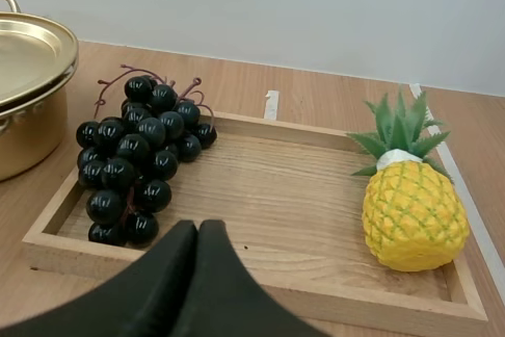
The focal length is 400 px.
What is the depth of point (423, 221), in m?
0.219
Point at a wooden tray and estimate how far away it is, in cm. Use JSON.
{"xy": [271, 178], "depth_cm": 31.2}
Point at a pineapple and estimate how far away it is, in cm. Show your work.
Location: (415, 218)
Edges: (365, 191), (447, 174)
Size in the image = sqrt((447 - 365)^2 + (191 - 174)^2) = 84 px
True size ≈ 5.0 cm
Depth = focal length * true size / size in the image = 400 * 5.0 / 84 = 23.8 cm
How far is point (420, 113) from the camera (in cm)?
27.9
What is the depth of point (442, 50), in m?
0.449
